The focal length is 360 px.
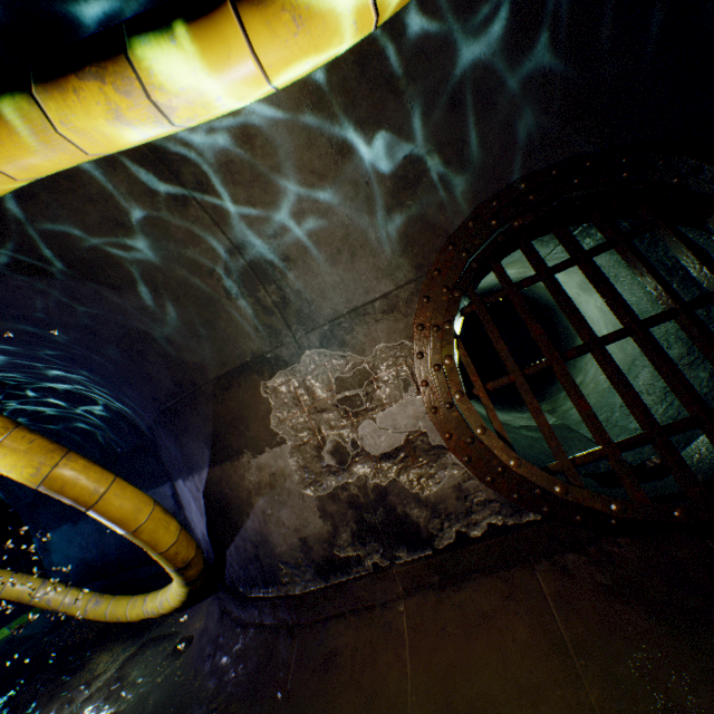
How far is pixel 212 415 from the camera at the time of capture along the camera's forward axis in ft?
13.3

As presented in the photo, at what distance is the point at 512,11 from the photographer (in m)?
2.43

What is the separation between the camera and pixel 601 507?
2.28 metres

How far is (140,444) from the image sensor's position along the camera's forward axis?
7.30 metres

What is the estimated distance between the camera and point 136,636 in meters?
5.80

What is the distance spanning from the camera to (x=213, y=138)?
8.69 ft

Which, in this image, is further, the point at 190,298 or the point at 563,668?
the point at 190,298

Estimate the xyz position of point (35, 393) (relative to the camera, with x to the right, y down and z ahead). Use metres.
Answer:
(-5.75, 0.65, 6.38)

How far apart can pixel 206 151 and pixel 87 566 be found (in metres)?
10.9

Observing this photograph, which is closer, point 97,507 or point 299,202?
point 299,202

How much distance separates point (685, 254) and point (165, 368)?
16.2ft

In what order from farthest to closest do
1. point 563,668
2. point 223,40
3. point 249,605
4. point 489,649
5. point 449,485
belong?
1. point 249,605
2. point 449,485
3. point 489,649
4. point 563,668
5. point 223,40

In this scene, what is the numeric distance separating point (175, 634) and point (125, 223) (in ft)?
19.0

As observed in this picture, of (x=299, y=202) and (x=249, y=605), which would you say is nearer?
(x=299, y=202)

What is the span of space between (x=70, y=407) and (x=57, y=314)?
4433mm

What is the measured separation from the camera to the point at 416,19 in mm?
2363

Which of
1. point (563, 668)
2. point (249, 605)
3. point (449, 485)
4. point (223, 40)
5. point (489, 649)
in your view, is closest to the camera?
point (223, 40)

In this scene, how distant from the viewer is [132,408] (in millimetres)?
6059

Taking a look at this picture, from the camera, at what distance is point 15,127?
1.64 m

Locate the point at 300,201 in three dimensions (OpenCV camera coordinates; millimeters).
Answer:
(-489, -1350, 3098)

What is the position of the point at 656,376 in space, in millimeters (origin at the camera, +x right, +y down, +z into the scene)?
(3615, 236, 4309)

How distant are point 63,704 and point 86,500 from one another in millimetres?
3439

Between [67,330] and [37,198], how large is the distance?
174 centimetres
